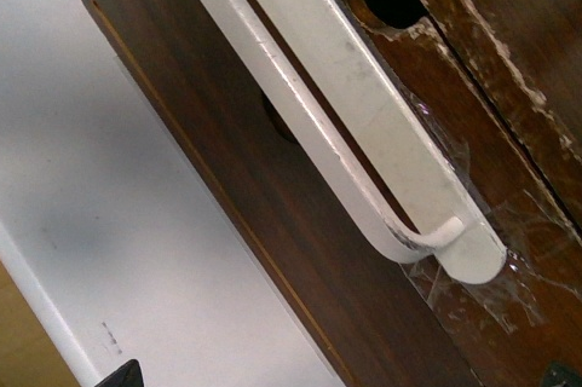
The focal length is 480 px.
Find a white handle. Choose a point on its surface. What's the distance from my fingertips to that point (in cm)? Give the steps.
Where the fingertips would meet: at (331, 373), depth ~ 10.0 cm
White handle: at (455, 232), depth ~ 17.6 cm
Forward = object depth - fingertip depth = 17.6 - 10.0 = 7.6 cm
Right of the fingertips ~ 5.2 cm
Down from the fingertips ~ -3.5 cm
Distance = sqrt(forward**2 + right**2 + down**2) = sqrt(7.6**2 + 5.2**2 + (-3.5)**2) = 9.9 cm
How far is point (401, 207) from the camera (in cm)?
19.0
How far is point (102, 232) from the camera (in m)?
0.29
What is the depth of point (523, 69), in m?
0.14
